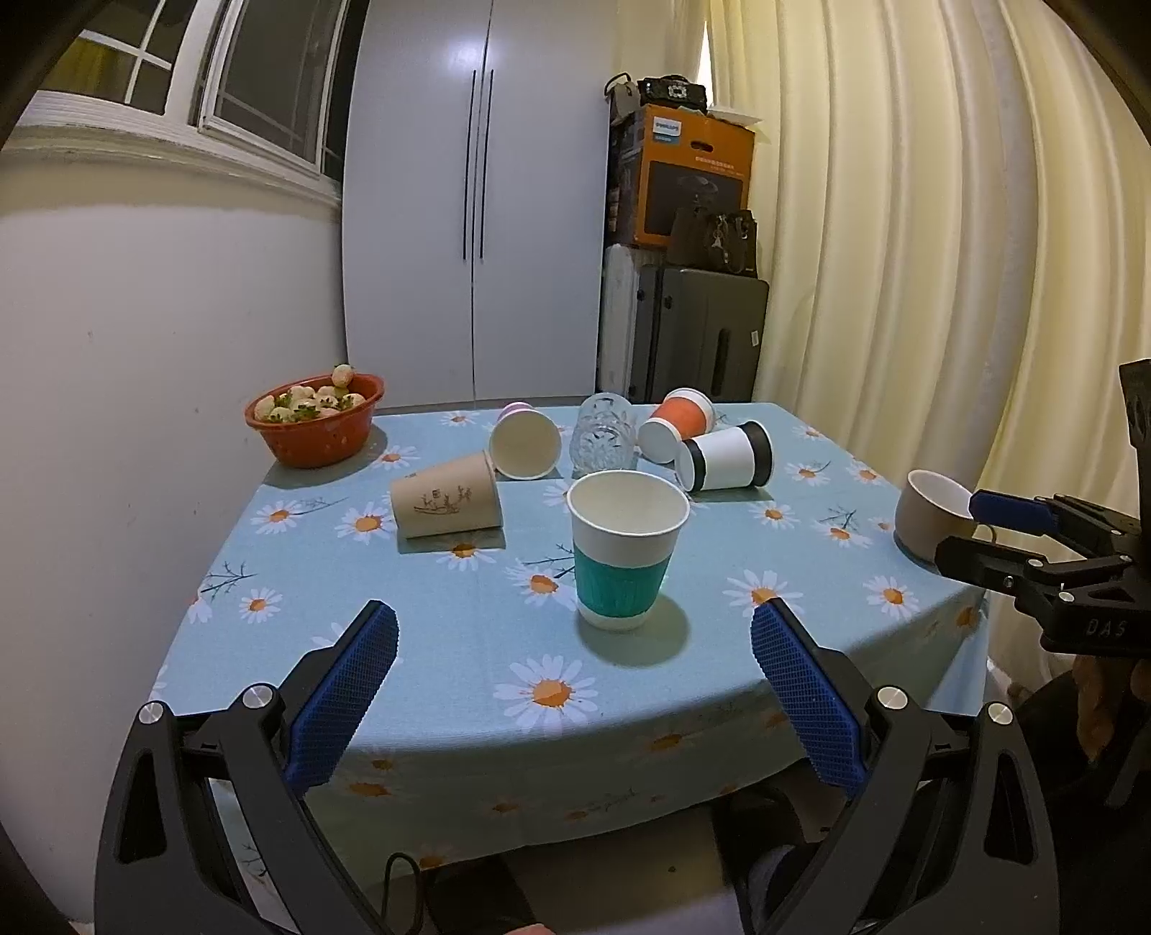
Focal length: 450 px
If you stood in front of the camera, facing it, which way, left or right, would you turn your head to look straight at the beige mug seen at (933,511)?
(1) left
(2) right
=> (1)
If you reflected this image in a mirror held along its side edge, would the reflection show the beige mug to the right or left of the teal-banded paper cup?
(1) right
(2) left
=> (2)
